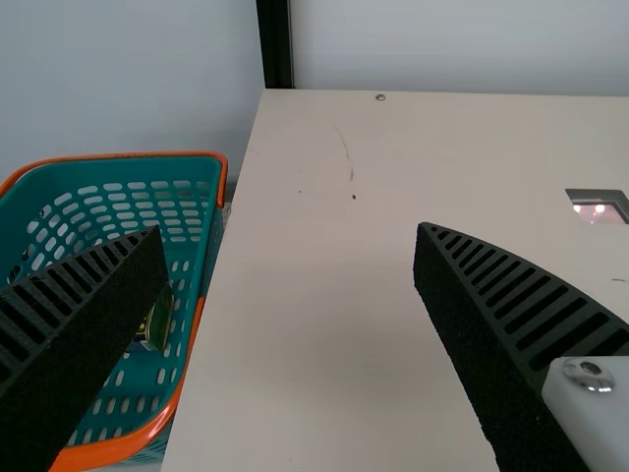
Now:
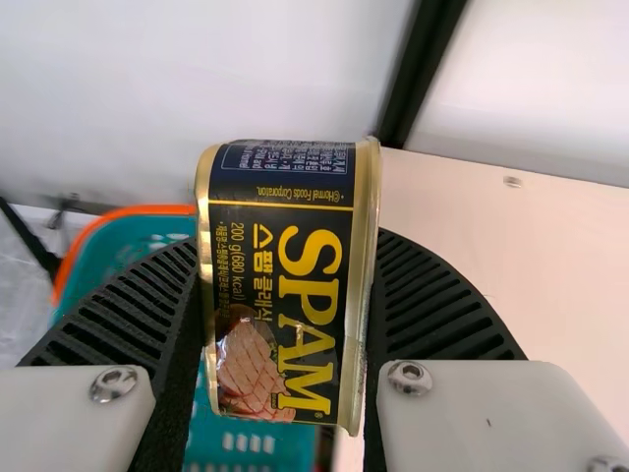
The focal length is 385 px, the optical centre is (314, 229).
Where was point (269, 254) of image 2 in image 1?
out of view
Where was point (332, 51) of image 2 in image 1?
[218, 15]
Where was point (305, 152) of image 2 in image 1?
moved
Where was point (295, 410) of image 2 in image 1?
moved
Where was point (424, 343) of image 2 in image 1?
on the gripper
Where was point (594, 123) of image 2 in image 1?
[438, 46]
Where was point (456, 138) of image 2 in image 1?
[339, 83]
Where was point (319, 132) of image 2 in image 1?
[231, 99]
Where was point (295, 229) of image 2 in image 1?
out of view
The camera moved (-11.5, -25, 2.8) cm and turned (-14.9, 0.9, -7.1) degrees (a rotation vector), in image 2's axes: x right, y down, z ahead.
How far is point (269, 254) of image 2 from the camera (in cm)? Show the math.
Same point in image 1: out of view, so can't triangulate
Depth by eye ≈ 10.0 cm
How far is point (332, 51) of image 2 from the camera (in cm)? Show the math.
Same point in image 1: (218, 15)
Lens distortion: small
Without the rotation = (218, 15) rotated by (14.9, -0.9, 7.1) degrees = (230, -158)
Parallax in y = -158 - 51 = -209 px
Pixels from centre = -158 - 229 = -387 px
Depth = (focal length × move down - pixels from centre × move ahead) / parallax = (385 × (-25) - (-387) × 2.8) / (-209) = (-9625 - (-1083.6)) / (-209) = -8541.4 / (-209) = 40.9 cm
